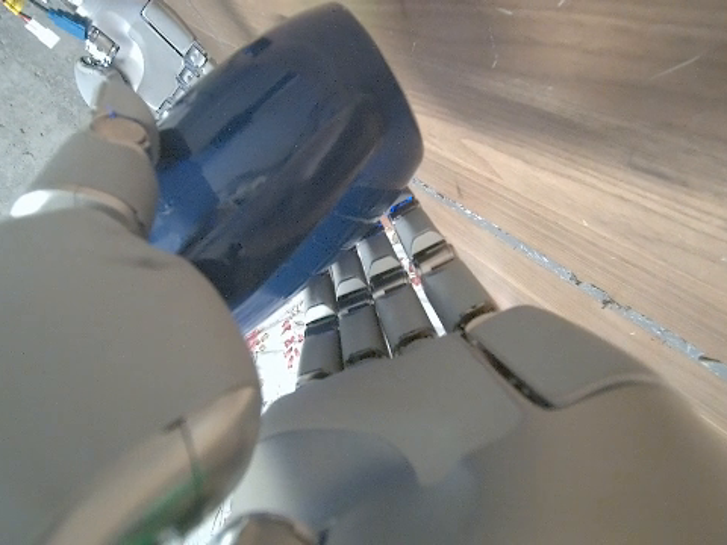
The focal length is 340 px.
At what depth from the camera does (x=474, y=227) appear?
33.8 centimetres

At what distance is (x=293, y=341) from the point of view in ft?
2.237

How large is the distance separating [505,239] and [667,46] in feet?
0.667

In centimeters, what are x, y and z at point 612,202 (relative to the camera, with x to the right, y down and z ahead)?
(12.5, -3.2, 17.5)

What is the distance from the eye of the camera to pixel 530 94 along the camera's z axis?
162mm

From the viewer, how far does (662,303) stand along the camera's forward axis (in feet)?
0.674

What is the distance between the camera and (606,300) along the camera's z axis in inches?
9.81

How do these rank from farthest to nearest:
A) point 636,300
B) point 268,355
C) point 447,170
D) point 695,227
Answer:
point 268,355
point 447,170
point 636,300
point 695,227

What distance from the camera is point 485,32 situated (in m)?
0.156

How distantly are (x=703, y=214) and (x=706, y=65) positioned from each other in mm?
62

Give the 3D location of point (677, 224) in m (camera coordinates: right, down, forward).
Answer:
(0.139, -0.019, 0.156)

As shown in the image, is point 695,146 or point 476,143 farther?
point 476,143

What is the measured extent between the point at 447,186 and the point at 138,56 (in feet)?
1.067

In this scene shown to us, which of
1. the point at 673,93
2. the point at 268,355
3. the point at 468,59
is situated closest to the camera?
the point at 673,93

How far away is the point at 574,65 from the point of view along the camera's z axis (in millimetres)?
136

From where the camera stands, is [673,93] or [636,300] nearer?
[673,93]

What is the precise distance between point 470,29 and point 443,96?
5.4cm

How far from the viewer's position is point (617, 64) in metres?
0.124

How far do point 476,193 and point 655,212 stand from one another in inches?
5.20

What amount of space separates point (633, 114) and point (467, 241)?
254mm

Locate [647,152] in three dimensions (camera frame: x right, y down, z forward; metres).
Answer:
(0.113, -0.044, 0.140)

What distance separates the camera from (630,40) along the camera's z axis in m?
0.115
